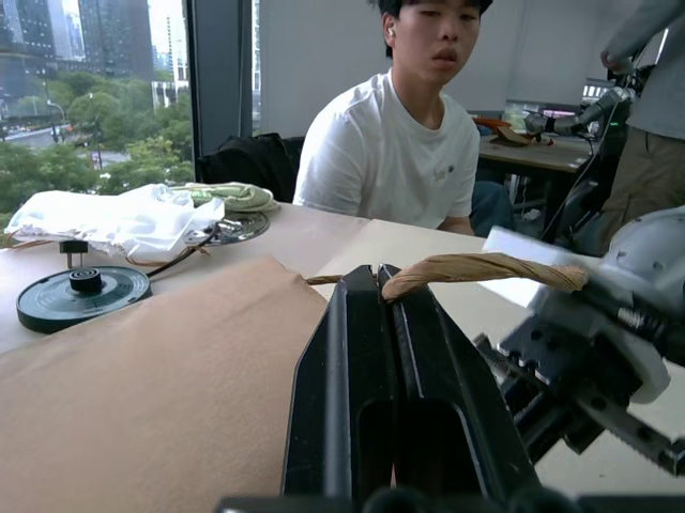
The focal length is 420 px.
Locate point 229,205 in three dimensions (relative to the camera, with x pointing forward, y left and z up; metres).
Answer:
(0.684, 0.179, 0.093)

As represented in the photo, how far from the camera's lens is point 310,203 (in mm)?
853

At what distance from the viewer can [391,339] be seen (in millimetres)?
68

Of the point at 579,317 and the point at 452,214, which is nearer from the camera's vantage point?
the point at 579,317

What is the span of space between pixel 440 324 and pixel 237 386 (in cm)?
9.3

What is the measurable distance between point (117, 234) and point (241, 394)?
424 millimetres

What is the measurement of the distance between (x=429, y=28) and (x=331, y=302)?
2.568ft

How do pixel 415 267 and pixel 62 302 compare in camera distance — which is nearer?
pixel 415 267

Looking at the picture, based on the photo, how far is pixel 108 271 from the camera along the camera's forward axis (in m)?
0.439

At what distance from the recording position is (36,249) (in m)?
0.504

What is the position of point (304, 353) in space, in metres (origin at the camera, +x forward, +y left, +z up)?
(0.069, 0.006, -0.015)

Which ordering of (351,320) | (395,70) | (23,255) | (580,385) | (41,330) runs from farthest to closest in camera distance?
(395,70), (23,255), (41,330), (580,385), (351,320)

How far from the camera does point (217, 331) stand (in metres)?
0.168

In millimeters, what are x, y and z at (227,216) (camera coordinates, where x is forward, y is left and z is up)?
(676, 180, 74)

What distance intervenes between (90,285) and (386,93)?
2.104 ft

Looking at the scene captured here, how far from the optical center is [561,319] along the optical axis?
186 mm

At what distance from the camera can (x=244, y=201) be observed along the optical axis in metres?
0.689

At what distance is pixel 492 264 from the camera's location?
7.8 cm

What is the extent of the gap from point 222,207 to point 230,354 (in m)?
0.468

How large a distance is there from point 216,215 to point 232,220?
82mm

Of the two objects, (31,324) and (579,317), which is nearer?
(579,317)

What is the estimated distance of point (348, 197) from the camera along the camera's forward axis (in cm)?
86.5

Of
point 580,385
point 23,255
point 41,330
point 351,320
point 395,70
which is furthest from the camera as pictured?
point 395,70
